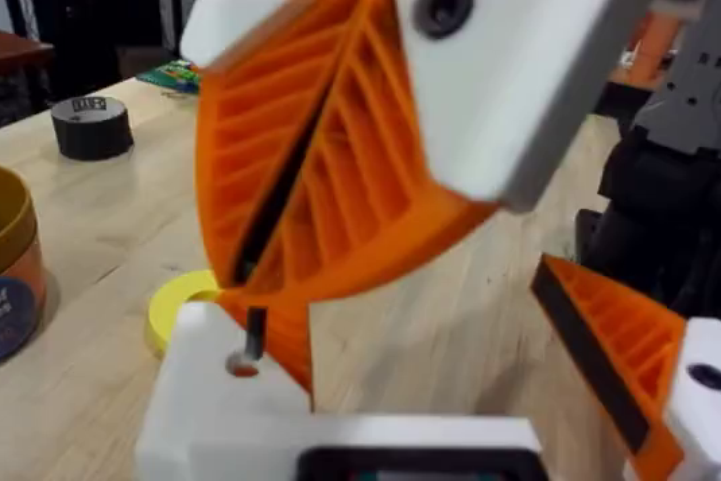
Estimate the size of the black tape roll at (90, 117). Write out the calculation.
Physical span ≈ 8.1 cm
Edges: (57, 135), (128, 120)
Span in the image = √((128 − 57)² + (135 − 120)²) = 73 px
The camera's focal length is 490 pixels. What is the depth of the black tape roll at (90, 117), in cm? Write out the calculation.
Depth = focal length × physical span / span in the image = 490 × 8.1 / 73 = 54.4 cm
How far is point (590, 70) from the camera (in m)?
0.090
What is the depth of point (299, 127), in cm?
12.8
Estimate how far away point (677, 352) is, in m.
0.147
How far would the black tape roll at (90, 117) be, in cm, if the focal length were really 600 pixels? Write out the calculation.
Depth = focal length × physical span / span in the image = 600 × 8.1 / 73 = 66.6 cm
